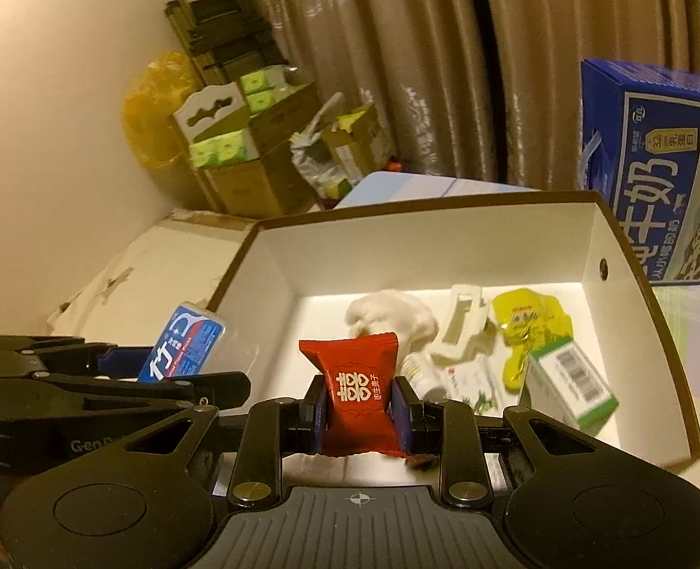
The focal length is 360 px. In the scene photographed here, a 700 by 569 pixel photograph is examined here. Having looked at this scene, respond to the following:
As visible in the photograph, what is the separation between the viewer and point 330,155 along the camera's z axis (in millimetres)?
1131

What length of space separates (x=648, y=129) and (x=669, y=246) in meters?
0.14

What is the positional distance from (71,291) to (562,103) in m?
2.12

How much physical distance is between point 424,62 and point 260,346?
1.38 m

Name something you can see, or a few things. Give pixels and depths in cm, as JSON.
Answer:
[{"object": "red candy packet", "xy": [358, 390], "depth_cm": 13.3}]

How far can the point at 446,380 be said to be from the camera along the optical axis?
0.29 metres

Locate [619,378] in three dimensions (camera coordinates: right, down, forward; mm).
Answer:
(221, 75, 236)

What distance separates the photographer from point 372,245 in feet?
1.21

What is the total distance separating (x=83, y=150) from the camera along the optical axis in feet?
3.79

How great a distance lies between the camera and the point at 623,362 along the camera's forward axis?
230 millimetres

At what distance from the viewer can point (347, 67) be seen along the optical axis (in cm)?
146.6

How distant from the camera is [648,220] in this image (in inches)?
10.27

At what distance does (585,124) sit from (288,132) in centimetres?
100.4

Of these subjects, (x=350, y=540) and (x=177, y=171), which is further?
(x=177, y=171)

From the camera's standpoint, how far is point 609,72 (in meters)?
0.21

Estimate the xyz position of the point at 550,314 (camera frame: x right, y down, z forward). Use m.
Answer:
(0.194, 0.028, 0.320)

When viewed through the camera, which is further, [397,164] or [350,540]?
[397,164]

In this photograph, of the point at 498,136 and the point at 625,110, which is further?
the point at 498,136
